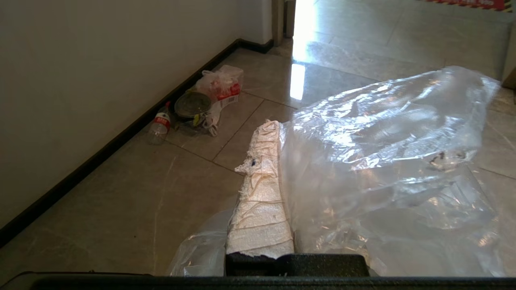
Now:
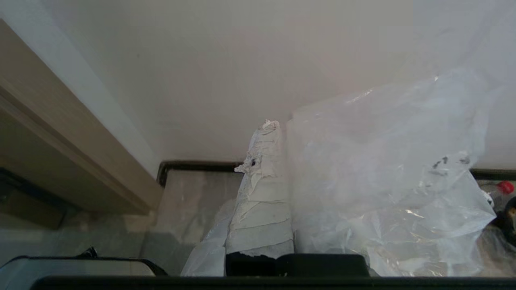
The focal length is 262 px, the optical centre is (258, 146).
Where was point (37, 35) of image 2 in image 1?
out of view
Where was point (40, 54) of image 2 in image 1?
out of view
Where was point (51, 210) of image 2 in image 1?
out of view
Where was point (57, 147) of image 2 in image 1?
out of view
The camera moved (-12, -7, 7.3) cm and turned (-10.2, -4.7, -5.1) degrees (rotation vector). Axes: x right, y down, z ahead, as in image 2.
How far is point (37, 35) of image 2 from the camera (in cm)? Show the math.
In image 1: out of view, so can't triangulate
Depth by eye: about 37.4 cm
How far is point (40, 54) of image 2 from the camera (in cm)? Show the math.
In image 1: out of view, so can't triangulate
Depth by eye: about 38.1 cm
